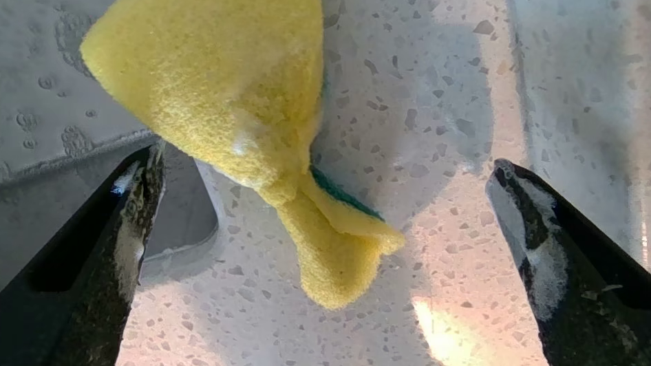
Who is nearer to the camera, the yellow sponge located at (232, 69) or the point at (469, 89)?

the yellow sponge located at (232, 69)

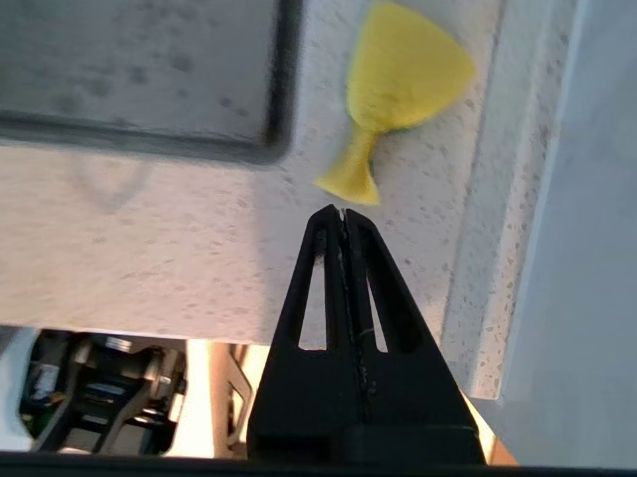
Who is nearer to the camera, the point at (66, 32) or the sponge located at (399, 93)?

the sponge located at (399, 93)

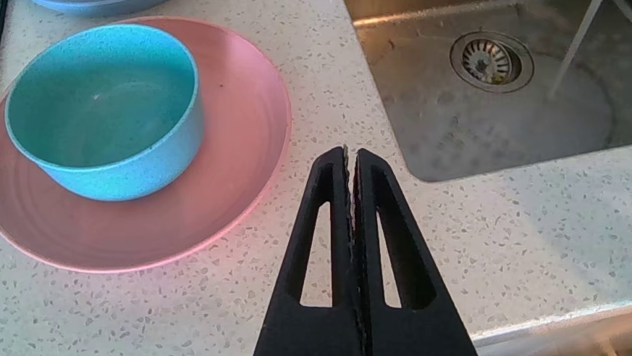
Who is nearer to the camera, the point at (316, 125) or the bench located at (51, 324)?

the bench located at (51, 324)

